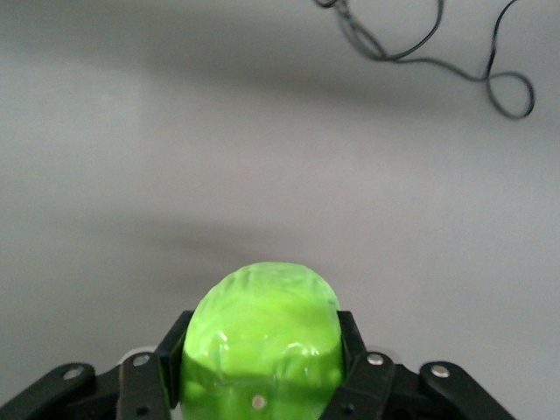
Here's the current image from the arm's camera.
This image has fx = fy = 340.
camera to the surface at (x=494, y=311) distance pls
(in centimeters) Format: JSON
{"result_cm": 46.8}
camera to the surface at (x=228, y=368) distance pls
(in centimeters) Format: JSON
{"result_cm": 11.0}
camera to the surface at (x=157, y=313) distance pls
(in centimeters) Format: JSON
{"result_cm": 49.2}
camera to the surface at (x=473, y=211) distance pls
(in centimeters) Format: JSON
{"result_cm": 45.0}
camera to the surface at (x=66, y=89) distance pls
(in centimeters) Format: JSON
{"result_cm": 45.3}
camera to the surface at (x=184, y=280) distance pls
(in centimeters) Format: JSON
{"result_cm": 48.3}
